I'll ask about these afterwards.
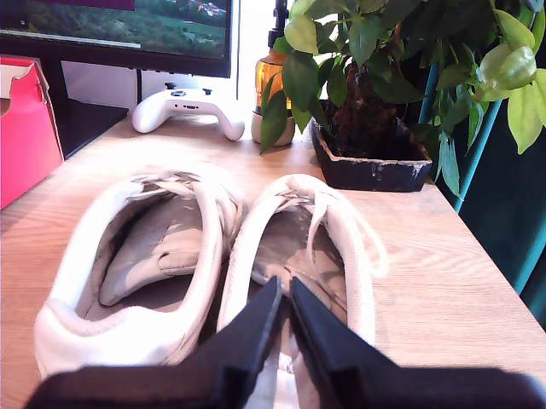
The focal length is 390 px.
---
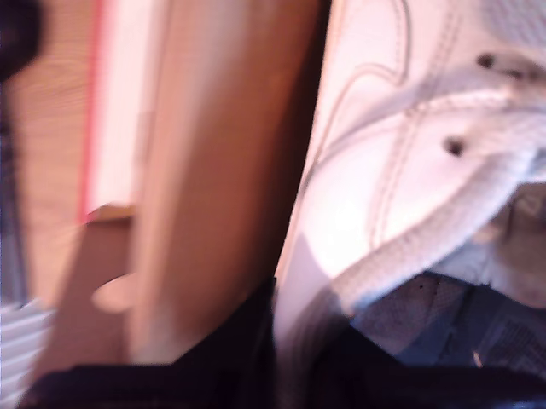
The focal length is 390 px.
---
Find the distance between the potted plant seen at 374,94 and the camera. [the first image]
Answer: roughly 46 cm
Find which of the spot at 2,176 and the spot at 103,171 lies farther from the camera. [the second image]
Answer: the spot at 2,176
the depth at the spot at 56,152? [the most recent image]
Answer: roughly 44 cm
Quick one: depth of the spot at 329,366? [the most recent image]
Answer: roughly 8 cm
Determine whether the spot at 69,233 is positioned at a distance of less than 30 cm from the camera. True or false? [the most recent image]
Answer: false
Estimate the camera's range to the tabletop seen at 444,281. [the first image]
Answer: roughly 33 cm
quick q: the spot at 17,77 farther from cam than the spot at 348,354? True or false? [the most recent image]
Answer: true
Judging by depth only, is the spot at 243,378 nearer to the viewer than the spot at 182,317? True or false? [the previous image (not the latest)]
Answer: true
